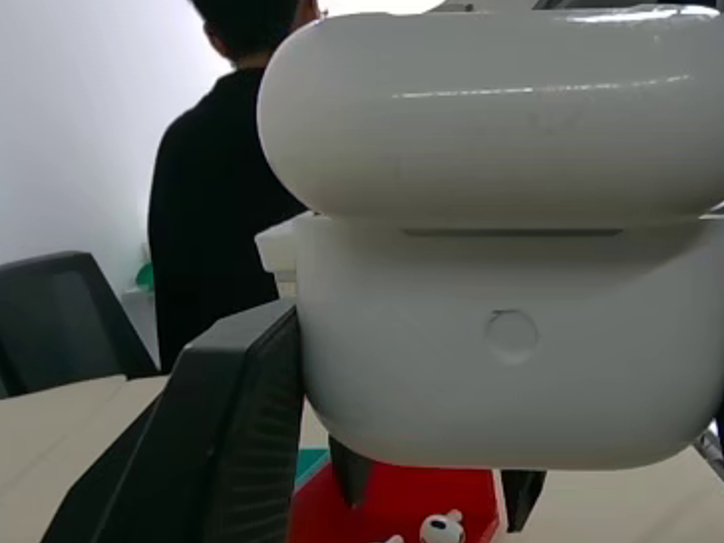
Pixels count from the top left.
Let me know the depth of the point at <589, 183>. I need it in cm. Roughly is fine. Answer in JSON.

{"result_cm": 7}

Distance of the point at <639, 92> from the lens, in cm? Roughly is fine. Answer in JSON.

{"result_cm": 7}

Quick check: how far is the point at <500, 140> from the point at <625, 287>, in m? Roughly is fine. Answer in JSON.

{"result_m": 0.02}

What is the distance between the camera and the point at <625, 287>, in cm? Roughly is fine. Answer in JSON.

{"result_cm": 8}

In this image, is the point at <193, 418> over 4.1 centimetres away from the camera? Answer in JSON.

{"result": true}

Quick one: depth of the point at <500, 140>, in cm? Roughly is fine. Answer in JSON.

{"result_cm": 7}

